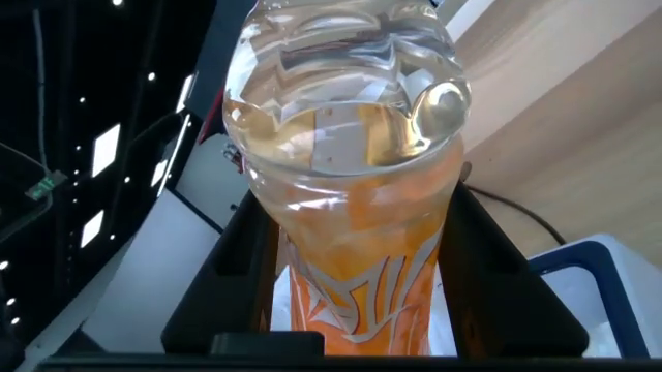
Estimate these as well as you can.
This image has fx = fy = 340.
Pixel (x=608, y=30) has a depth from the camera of 39.2cm.
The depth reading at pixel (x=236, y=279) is 8.1cm.
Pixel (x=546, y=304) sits 7.2cm from the camera.
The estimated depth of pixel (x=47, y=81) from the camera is 245.6cm.
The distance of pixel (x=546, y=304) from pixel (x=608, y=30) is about 47.2cm.
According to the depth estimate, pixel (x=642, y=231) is 24.9cm from the camera.
